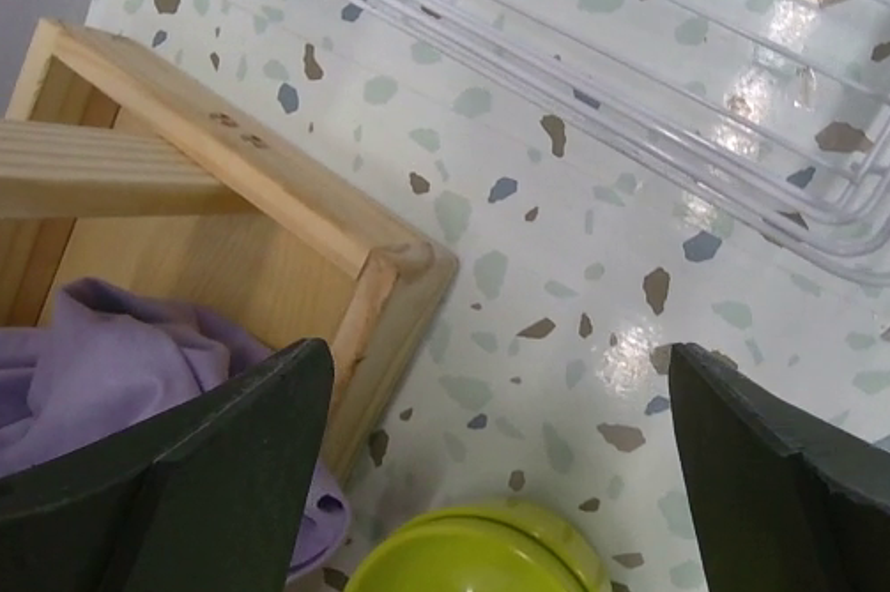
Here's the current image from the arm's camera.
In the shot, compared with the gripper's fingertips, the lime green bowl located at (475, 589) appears lower.
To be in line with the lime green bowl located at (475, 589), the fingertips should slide 1.8 centimetres left.
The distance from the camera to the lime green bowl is 29.0 centimetres.
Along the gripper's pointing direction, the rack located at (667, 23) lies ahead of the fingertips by 17.6 centimetres.
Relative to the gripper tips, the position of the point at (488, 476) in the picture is lower.
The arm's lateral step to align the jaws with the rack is 6.4 centimetres right.
